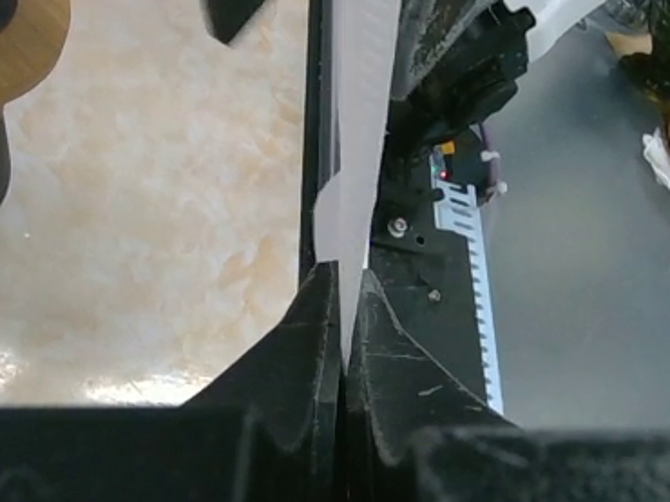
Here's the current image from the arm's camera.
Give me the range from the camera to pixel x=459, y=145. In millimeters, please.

Approximately 570 millimeters.

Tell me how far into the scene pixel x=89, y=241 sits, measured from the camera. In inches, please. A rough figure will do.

It's about 15 inches away.

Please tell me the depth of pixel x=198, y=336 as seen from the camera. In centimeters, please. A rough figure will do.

40 centimeters, roughly.

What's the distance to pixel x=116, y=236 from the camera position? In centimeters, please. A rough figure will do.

Approximately 40 centimeters.

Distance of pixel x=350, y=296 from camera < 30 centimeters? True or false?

true

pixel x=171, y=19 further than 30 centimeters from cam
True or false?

true

